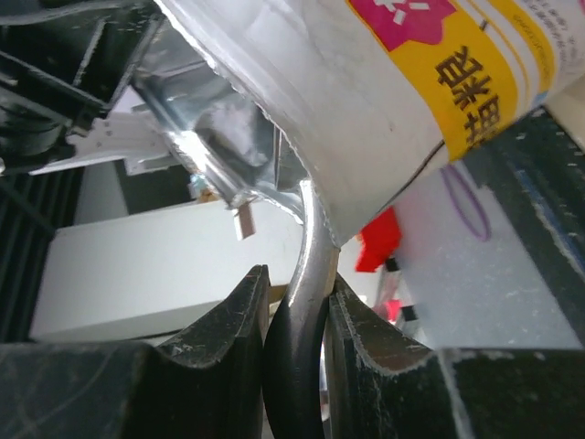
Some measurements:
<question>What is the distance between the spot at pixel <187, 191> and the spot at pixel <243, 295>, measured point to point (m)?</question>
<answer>1.216 m</answer>
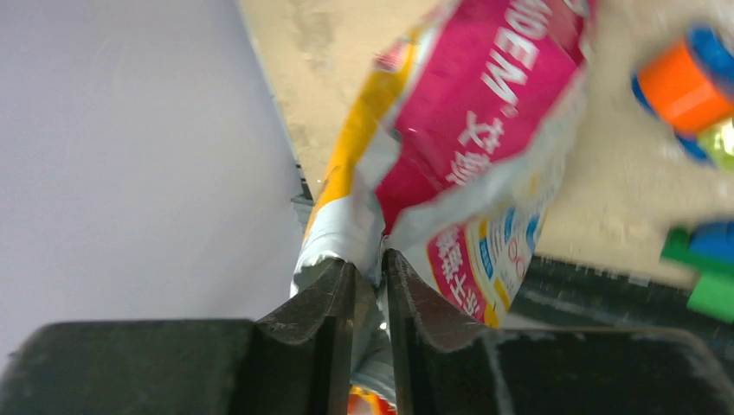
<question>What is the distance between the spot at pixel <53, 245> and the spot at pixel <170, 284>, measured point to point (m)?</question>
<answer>0.169 m</answer>
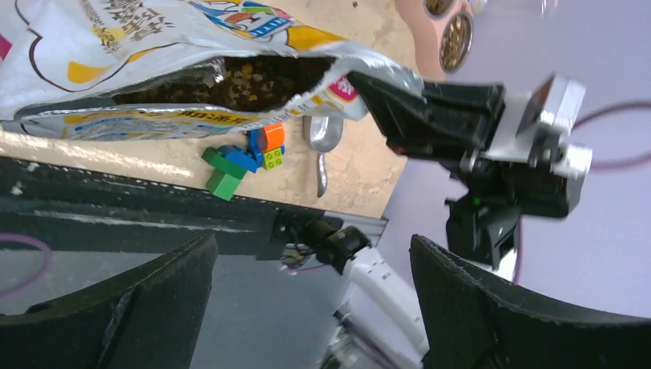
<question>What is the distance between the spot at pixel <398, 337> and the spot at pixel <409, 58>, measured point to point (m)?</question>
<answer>0.695 m</answer>
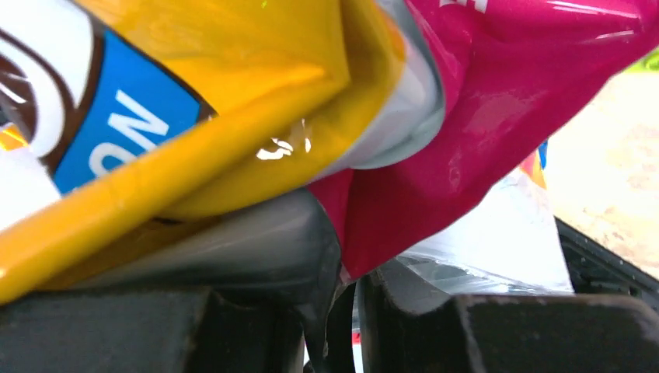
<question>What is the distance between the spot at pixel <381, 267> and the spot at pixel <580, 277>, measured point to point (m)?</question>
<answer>0.375 m</answer>
